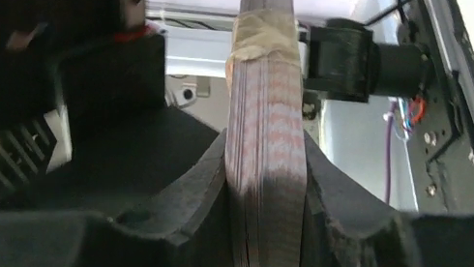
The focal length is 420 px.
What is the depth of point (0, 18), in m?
0.128
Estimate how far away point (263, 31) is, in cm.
12.3
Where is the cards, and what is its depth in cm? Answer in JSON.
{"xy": [264, 69], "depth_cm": 11.0}
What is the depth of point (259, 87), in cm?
10.6
